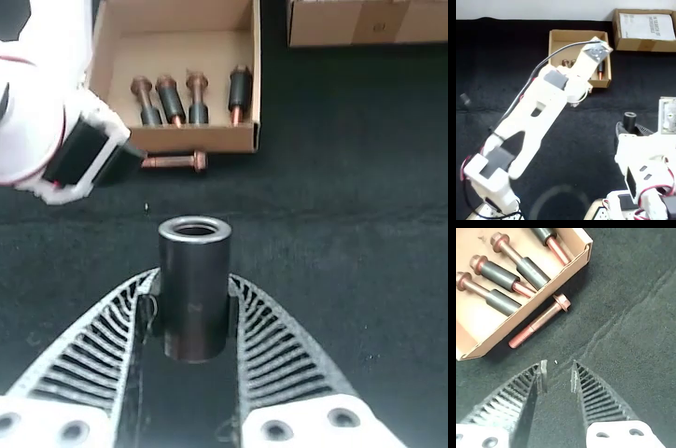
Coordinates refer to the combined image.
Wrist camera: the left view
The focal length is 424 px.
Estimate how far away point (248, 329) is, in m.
0.107
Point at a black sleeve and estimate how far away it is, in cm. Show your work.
Pixel: (195, 288)
Edges: (192, 362), (194, 216)
Apparent span = √((194 - 192)² + (362 - 216)²) = 146 px
Physical span ≈ 4.2 cm
Depth = focal length · physical span / apparent span = 424 · 4.2 / 146 = 12.2 cm
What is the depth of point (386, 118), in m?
0.376
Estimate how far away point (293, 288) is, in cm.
31.6
